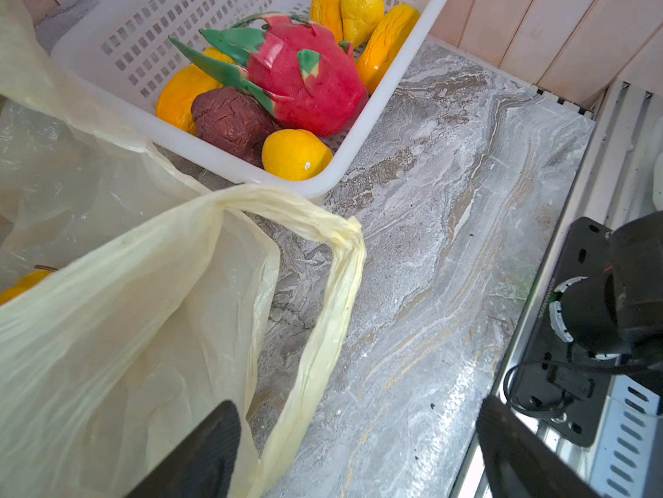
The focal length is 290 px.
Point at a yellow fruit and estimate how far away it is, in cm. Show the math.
Location: (362, 1)
Endpoints: (341, 14), (383, 14)
Size in pixels = 383 - 341 = 42 px
Actual size ~ 5.1 cm
Distance from the camera = focal length * actual size / size in pixels = 290 * 5.1 / 42 = 35.2 cm
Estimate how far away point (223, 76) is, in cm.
28.9
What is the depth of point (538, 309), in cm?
28.3
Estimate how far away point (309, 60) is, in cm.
24.3
